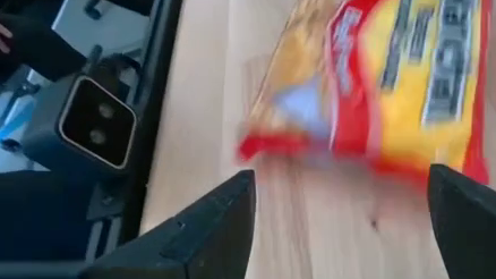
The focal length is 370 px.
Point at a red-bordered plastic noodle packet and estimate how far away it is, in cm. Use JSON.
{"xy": [373, 92], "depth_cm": 16.5}
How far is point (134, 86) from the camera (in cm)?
26.1
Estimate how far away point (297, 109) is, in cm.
17.3
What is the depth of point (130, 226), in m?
0.199
